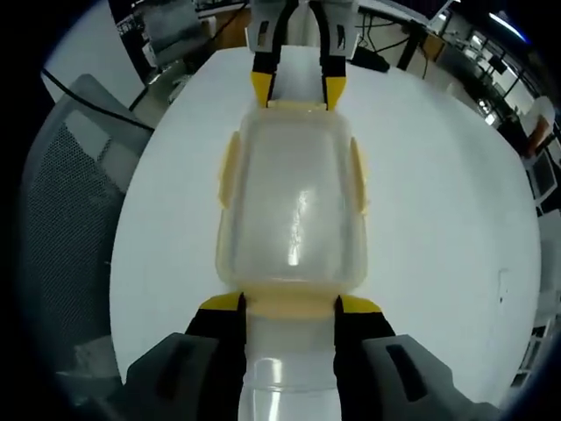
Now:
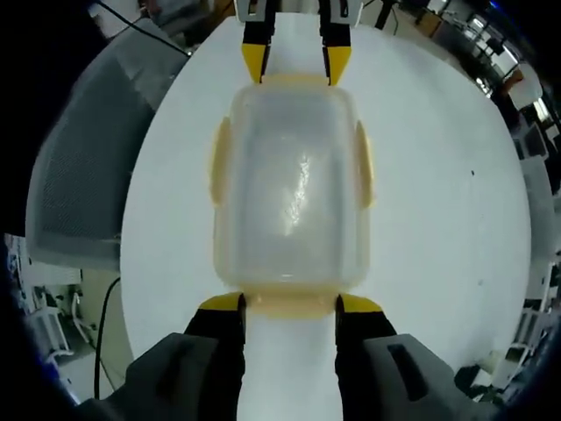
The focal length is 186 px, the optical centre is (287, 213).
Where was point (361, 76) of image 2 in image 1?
[415, 203]
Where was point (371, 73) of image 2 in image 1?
[426, 188]
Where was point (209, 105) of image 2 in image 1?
[173, 278]
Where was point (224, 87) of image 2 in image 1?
[192, 239]
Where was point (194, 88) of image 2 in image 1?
[150, 222]
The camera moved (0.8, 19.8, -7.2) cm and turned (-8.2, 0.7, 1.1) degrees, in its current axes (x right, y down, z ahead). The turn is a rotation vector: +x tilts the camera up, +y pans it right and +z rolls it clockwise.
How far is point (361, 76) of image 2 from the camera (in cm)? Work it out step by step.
In image 1: (415, 203)
Lens distortion: too large to triangulate
Depth ≈ 23.8 cm
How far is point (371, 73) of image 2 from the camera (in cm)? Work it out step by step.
In image 1: (426, 188)
Lens distortion: too large to triangulate
Depth ≈ 24.2 cm
